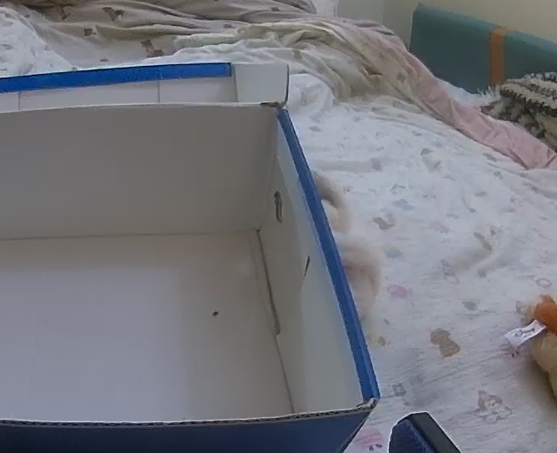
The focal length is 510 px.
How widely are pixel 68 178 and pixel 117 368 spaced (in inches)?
5.79

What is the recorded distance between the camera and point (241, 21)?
4.647ft

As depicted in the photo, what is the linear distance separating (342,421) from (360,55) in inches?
42.15

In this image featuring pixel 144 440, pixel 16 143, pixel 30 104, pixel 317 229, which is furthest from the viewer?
pixel 30 104

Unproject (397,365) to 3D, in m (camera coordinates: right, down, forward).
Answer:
(0.092, 0.101, 0.370)

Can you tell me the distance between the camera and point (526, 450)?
0.984 ft

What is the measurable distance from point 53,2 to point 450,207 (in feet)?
4.494

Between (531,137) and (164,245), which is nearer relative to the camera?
(164,245)

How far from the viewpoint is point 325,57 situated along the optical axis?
1.126 metres

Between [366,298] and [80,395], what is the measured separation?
0.224 meters

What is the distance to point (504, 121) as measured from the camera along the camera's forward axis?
1120 millimetres

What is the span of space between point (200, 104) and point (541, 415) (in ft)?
1.095

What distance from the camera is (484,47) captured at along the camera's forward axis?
4.204 feet

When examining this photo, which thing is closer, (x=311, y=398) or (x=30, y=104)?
(x=311, y=398)

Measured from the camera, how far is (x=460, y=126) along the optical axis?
0.992 meters

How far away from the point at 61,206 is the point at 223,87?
0.871 feet

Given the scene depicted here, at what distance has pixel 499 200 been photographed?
675 millimetres

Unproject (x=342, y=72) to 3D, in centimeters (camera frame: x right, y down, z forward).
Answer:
(15.5, -35.2, 113.7)

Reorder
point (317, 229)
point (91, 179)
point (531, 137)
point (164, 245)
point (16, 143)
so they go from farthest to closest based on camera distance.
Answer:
point (531, 137) → point (164, 245) → point (91, 179) → point (16, 143) → point (317, 229)

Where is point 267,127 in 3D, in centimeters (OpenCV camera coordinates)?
(-0.7, -7.1, 36.5)

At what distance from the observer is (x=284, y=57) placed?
1.086m

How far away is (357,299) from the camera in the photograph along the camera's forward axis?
0.390m

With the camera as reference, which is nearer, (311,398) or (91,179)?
(311,398)
